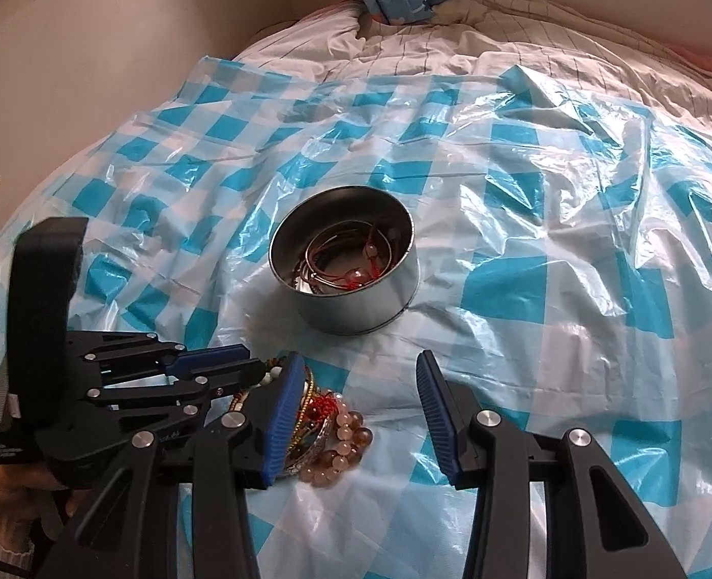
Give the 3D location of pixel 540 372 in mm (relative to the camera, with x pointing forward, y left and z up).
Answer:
(153, -106, -48)

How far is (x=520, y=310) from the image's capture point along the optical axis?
0.586 ft

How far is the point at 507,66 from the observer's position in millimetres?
381

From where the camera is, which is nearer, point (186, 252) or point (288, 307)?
point (288, 307)

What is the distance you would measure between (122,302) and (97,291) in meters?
0.042

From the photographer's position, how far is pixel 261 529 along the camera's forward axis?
0.126 m

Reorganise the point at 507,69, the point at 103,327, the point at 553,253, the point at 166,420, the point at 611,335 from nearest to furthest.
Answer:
the point at 166,420
the point at 611,335
the point at 553,253
the point at 103,327
the point at 507,69

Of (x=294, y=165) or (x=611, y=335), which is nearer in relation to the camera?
(x=611, y=335)

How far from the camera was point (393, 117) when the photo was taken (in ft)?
1.263

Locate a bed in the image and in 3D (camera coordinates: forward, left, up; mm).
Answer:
(537, 50), at (411, -368, 485)

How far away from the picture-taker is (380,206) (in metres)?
0.221

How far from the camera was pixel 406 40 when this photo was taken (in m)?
0.580

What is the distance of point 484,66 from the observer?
16.10 inches

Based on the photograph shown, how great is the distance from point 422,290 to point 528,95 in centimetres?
36.5

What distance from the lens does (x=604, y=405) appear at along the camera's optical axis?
125mm

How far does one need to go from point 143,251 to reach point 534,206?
424 mm

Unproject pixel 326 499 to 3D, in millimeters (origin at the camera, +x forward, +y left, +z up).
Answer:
(139, 16, -112)

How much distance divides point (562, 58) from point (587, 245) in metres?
0.461
